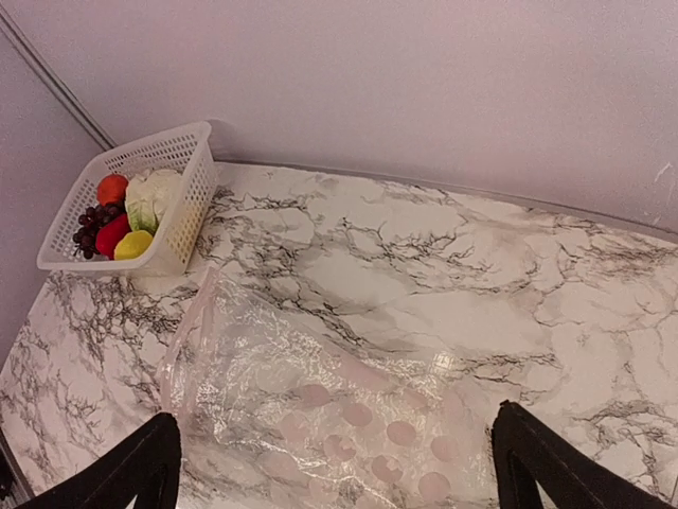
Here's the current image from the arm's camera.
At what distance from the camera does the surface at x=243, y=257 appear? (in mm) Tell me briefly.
Roughly 498 mm.

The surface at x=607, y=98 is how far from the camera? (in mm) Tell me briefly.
About 255 mm.

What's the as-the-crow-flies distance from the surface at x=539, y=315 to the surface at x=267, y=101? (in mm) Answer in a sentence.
It's about 437 mm.

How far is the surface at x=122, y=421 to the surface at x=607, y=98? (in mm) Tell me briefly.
Around 689 mm, point to point.

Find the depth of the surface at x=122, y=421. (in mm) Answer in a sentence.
I'd estimate 414 mm.

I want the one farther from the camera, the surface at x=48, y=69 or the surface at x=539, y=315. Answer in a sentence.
My answer is the surface at x=48, y=69.

